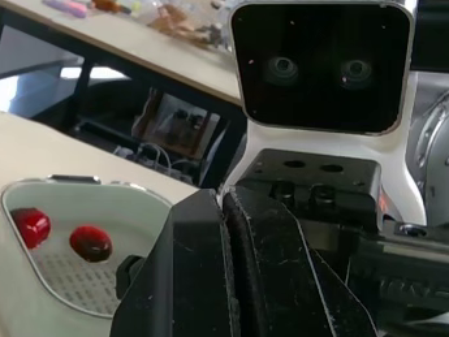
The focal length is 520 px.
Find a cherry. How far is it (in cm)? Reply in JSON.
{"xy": [33, 223], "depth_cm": 35.8}
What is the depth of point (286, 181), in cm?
13.6
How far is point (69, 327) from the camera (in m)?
0.288
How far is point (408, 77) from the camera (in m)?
0.126
